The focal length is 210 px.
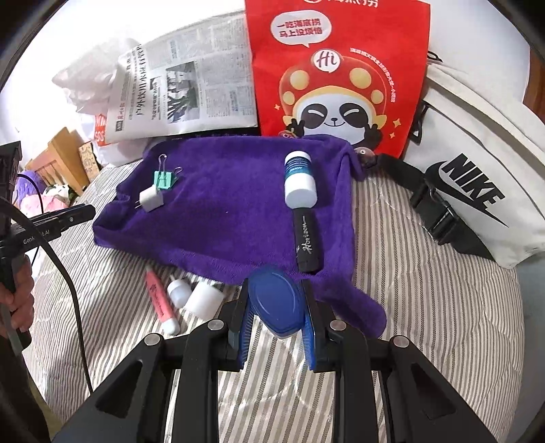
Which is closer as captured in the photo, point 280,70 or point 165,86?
point 280,70

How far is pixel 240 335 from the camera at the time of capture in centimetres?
7.2

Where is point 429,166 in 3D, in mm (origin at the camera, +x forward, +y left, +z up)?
(229, -215, 92)

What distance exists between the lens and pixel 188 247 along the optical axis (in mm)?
227

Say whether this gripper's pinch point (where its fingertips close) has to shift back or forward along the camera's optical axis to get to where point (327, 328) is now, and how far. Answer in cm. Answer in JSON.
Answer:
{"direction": "back", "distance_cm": 5.4}

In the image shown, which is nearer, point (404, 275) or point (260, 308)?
point (260, 308)

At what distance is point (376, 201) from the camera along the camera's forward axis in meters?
0.25

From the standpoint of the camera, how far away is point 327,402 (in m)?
0.13

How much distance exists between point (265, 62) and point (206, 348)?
30.7 centimetres

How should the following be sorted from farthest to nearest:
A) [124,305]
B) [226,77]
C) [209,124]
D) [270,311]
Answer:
[209,124] > [226,77] > [124,305] > [270,311]

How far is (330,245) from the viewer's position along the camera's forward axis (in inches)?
8.11

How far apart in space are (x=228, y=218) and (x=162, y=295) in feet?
0.39

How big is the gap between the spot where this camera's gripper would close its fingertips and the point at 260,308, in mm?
39

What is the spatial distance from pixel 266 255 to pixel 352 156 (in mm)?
169

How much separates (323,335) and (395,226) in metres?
0.21

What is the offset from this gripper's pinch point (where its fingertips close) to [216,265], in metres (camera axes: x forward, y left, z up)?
(0.045, 0.053, 0.007)

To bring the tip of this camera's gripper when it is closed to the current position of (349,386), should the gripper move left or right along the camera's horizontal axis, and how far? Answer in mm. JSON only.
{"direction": "right", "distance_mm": 20}

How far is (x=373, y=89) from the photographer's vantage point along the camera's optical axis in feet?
0.66

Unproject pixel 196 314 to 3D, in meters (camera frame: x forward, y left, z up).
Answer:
(0.161, 0.069, -0.071)

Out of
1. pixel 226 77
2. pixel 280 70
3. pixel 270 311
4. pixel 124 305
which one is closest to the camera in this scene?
pixel 270 311

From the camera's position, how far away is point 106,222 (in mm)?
232

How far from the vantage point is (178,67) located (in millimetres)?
229

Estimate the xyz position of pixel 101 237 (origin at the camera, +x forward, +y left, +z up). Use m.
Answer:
(0.215, 0.243, -0.008)

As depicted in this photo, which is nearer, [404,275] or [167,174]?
[404,275]

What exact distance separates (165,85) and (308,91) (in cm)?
23.8

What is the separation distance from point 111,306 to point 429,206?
16.41 inches

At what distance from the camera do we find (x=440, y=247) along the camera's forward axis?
0.675ft
